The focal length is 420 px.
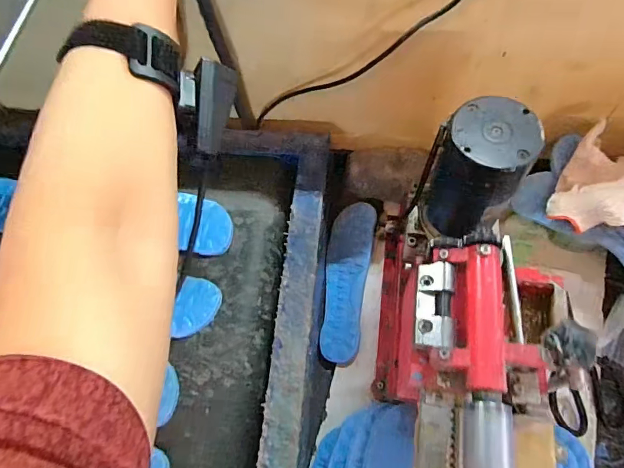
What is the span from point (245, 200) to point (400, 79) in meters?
0.270

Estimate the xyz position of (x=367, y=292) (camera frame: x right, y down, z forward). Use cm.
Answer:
(8.5, 8.9, 64.5)

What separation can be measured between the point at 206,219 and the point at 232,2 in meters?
0.266

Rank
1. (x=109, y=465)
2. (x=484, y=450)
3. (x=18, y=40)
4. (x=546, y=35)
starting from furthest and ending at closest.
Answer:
(x=546, y=35) → (x=18, y=40) → (x=484, y=450) → (x=109, y=465)

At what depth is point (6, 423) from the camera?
0.150 m

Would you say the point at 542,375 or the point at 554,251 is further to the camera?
the point at 554,251

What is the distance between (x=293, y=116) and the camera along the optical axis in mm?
642

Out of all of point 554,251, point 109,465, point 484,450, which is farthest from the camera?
point 554,251

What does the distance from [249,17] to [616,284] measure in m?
0.619

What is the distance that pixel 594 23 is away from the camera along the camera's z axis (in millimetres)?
435

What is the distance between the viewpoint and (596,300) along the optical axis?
602 millimetres

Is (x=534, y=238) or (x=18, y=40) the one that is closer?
(x=18, y=40)

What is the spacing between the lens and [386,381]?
573 mm

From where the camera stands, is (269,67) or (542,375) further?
(269,67)

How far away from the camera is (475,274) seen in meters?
0.392

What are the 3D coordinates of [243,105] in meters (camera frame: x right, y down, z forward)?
(-0.097, -0.184, 0.617)

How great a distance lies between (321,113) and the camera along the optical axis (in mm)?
637

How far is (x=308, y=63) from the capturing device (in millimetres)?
534

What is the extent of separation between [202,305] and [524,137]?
0.414 metres

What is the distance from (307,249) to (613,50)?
42.3 centimetres

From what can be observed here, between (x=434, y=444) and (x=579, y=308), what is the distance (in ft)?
1.212

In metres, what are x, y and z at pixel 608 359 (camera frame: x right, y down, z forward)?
(0.417, 0.177, 0.572)

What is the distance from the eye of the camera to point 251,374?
523 mm
